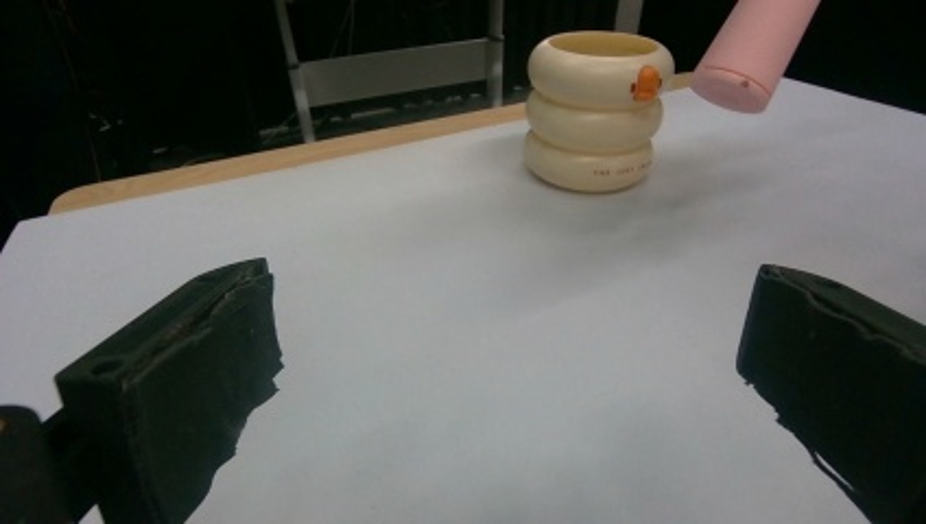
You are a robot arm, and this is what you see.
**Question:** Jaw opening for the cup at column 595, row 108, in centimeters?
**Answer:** 9.6 centimetres.

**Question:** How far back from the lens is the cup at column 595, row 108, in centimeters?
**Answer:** 31.9 centimetres.

